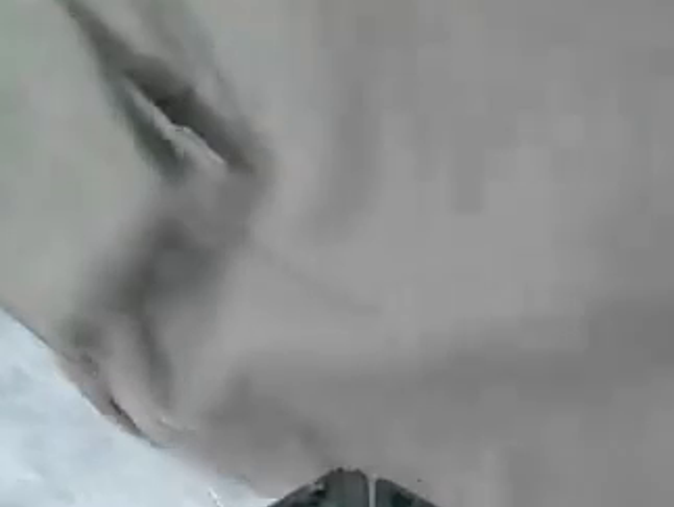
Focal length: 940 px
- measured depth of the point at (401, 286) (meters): 0.20
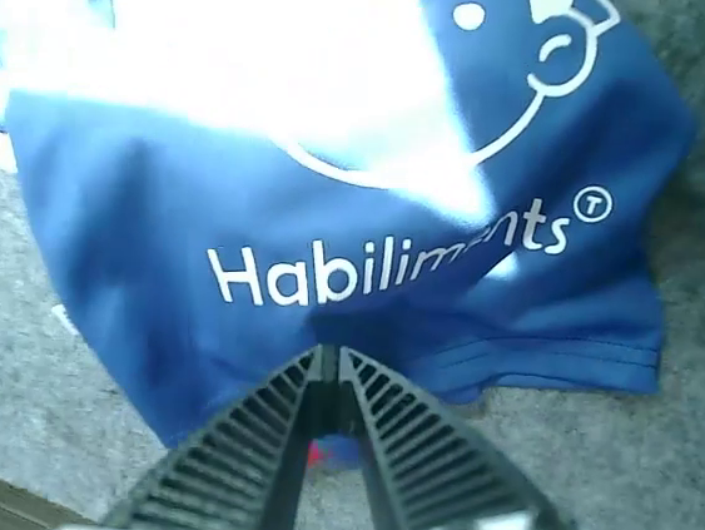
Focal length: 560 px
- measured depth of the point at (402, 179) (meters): 0.17
